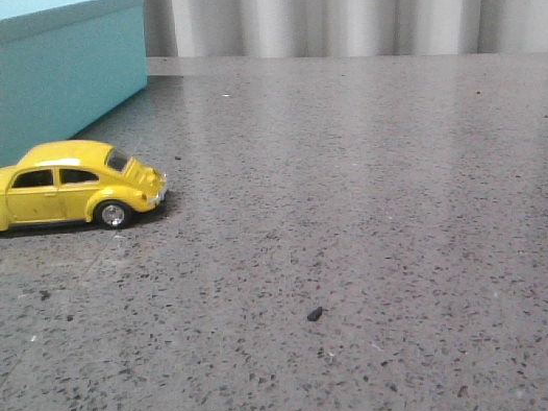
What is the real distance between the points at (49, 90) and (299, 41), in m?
0.428
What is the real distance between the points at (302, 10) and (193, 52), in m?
0.168
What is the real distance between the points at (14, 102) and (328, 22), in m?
0.529
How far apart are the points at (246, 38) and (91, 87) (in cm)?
39.1
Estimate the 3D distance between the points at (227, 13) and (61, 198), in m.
0.558
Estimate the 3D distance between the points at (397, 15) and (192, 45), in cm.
31.0
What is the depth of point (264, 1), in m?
0.696
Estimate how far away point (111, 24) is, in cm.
47.5
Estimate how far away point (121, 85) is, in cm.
50.1
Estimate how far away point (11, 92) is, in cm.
33.1
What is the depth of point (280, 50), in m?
0.720
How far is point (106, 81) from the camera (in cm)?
47.2
